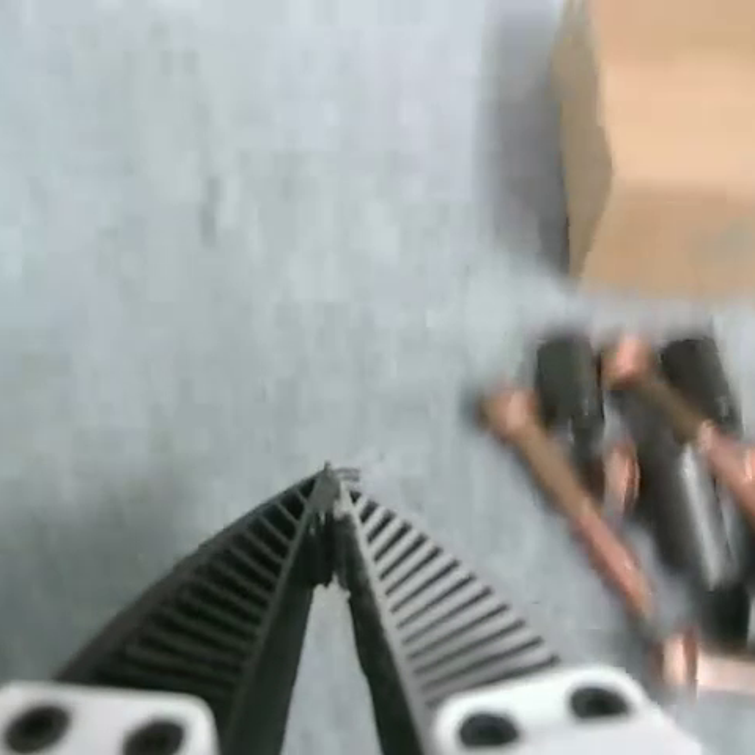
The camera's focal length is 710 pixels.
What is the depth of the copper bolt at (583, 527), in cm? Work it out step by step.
Real size ≈ 7.2 cm
Edge pixels: (499, 392), (638, 614)
Size in pixels = √((638 - 499)² + (614 - 392)²) = 262 px
Distance from the camera = focal length · real size / size in pixels = 710 · 7.2 / 262 = 19.5 cm
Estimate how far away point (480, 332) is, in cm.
23.7
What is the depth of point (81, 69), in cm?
31.3
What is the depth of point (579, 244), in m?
0.248
